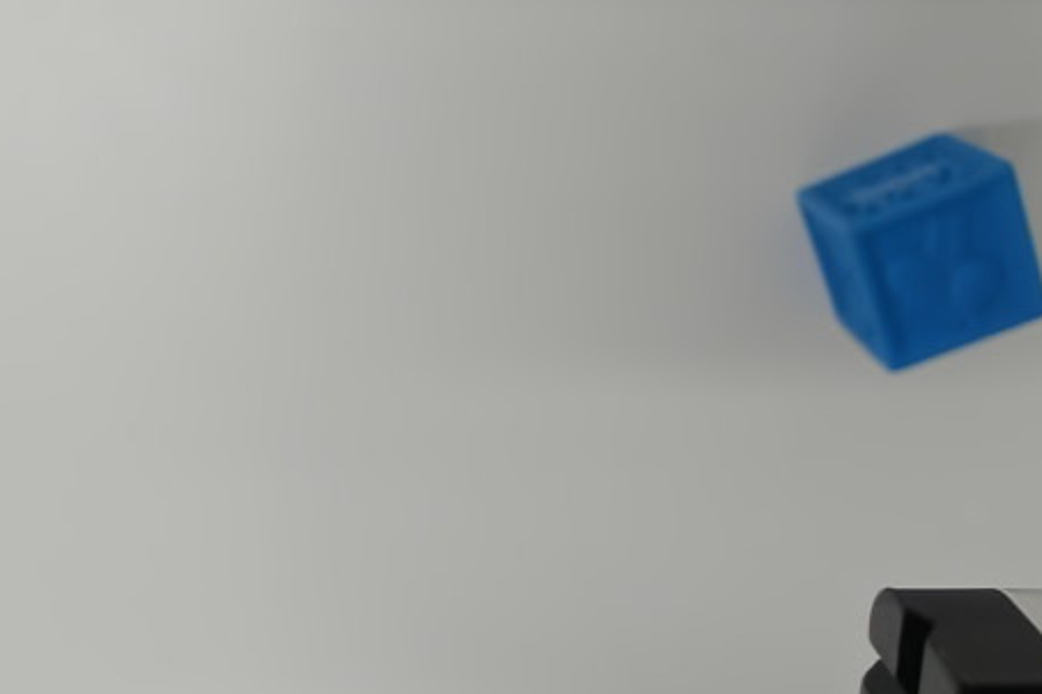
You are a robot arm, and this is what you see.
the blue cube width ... 2.7 inches
